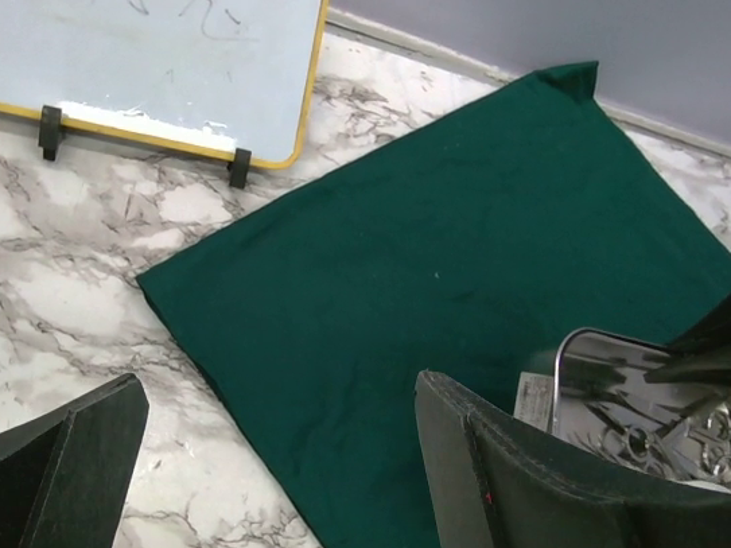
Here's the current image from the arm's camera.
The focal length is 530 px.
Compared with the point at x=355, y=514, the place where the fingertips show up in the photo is higher.
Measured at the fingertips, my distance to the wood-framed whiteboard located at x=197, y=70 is 0.350 metres.
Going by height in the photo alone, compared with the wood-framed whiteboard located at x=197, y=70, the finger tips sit lower.
